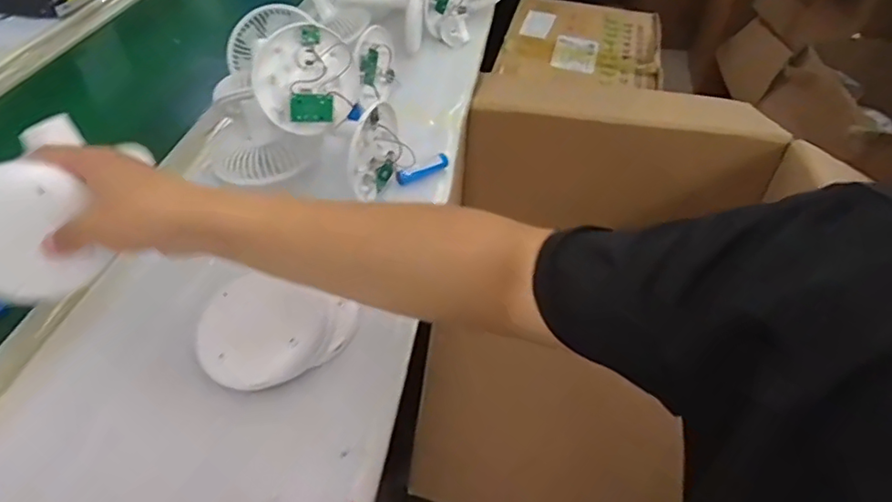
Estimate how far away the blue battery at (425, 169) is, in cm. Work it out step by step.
Edges: (396, 180), (449, 159)
Physical size ≈ 6.7 cm
Size in the image = √((449 − 396)² + (180 − 159)²) = 57 px
Focal length ≈ 580 px
Distance from the camera = focal length × physical size ÷ size in the image = 580 × 6.7 ÷ 57 = 68.2 cm
